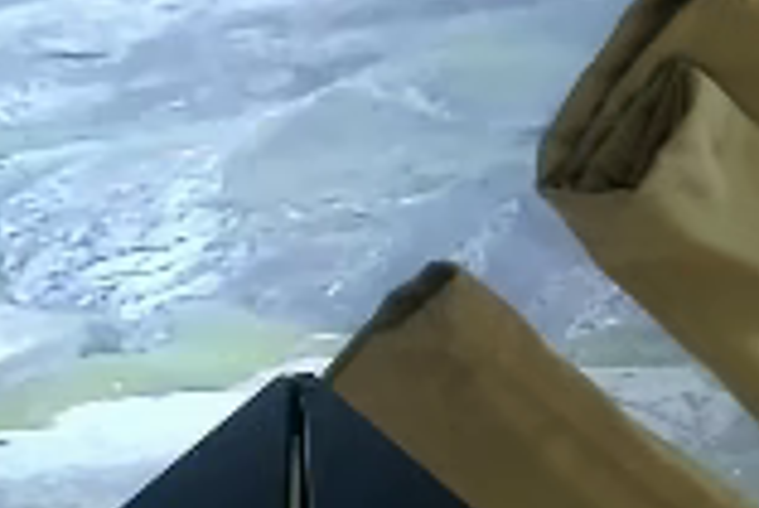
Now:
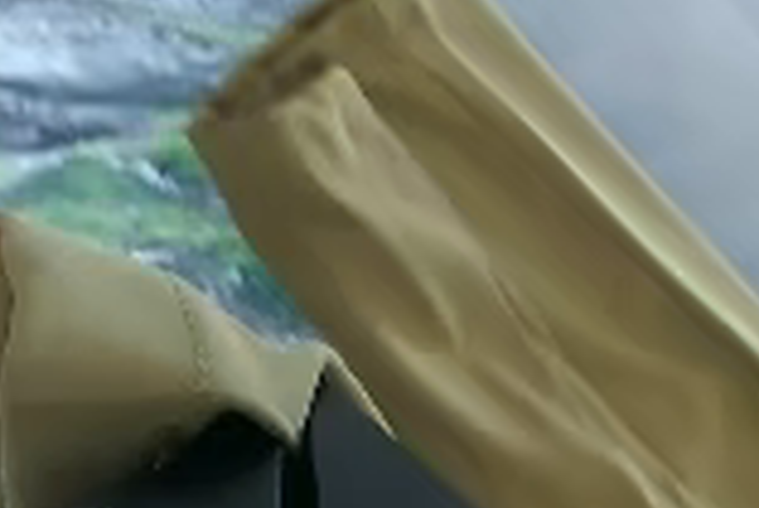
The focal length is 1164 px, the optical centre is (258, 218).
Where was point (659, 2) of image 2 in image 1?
out of view
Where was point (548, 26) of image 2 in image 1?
out of view
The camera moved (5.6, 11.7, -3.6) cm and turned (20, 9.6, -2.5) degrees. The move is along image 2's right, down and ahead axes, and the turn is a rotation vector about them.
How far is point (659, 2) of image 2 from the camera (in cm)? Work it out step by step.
Same point in image 1: out of view, so can't triangulate
Depth ≈ 53.7 cm
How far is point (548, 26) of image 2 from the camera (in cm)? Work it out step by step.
Same point in image 1: out of view, so can't triangulate
Depth ≈ 50.1 cm
